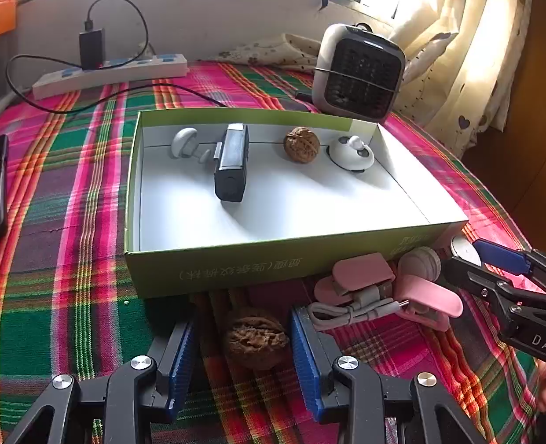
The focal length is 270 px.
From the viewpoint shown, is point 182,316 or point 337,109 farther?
point 337,109

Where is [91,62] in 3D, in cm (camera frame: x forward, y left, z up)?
(29.3, 26.7, 25.5)

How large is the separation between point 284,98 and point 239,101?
0.077 m

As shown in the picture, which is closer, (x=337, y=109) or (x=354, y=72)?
(x=354, y=72)

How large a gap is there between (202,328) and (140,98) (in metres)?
0.292

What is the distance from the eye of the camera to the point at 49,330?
0.091 metres

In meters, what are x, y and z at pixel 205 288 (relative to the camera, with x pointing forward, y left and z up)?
(0.125, 0.032, -0.032)

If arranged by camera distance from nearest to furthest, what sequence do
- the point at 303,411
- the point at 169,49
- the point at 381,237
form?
the point at 303,411
the point at 381,237
the point at 169,49

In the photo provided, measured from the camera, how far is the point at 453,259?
0.151 meters

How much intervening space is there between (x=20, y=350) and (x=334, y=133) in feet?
0.988

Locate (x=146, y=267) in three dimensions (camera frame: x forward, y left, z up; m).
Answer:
(0.100, 0.051, -0.018)

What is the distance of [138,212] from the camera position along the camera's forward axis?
0.146 meters

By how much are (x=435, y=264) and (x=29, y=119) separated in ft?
1.457

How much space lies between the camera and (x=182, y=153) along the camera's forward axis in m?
0.194

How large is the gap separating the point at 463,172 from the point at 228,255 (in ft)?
1.446

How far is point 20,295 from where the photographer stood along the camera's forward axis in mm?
96

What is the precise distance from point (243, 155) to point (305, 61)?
1.486 feet

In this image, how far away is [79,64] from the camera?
37.6 cm

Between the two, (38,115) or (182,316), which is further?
(38,115)

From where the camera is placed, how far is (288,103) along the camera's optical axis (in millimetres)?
342

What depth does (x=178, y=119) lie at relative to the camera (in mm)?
199

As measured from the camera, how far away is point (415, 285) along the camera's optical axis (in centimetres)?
14.0

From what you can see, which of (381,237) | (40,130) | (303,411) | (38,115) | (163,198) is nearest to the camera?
(303,411)
